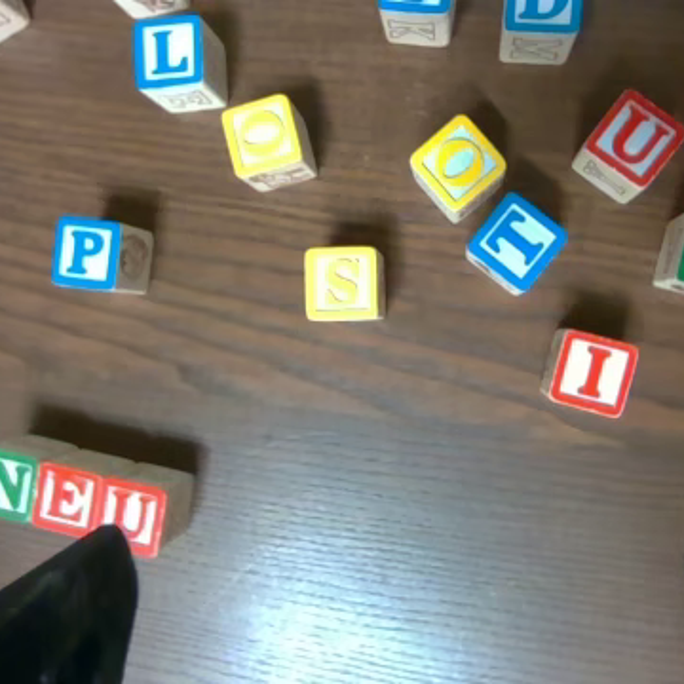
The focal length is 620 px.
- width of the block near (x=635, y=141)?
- 31mm
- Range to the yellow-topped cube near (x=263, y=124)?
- 258mm
